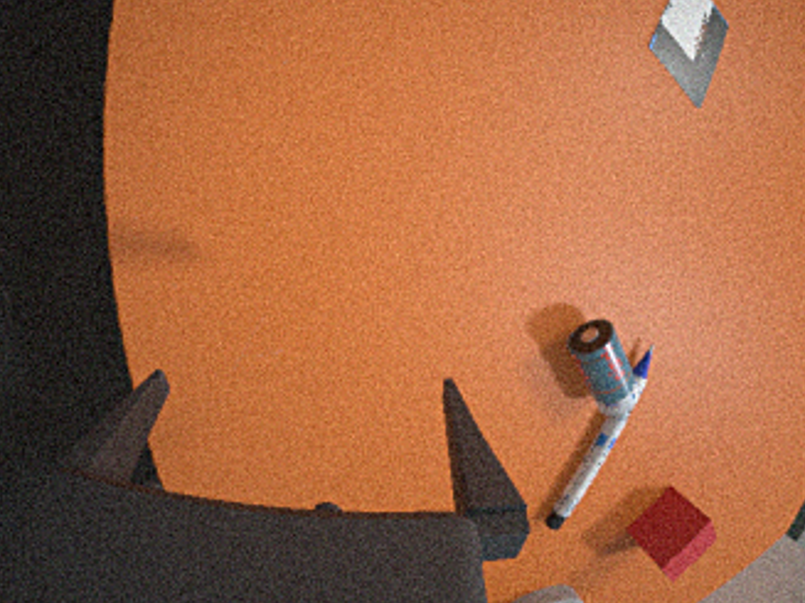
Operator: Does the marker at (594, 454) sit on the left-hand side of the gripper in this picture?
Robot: no
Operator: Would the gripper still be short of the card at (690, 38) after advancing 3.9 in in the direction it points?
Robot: yes
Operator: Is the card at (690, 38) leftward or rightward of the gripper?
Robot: right
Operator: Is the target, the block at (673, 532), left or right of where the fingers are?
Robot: right
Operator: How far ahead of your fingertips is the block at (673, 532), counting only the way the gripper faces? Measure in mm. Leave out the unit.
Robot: 25
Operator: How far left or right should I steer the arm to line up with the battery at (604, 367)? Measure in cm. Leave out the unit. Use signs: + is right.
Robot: 13.1
